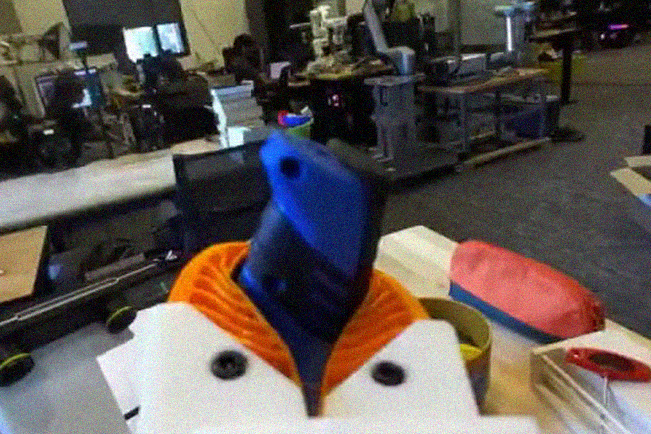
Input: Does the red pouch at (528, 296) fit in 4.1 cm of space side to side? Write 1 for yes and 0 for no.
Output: 0
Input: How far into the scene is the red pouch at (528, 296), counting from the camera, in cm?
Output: Around 65.1 cm.
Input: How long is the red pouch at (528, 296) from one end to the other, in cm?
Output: Around 22.5 cm.
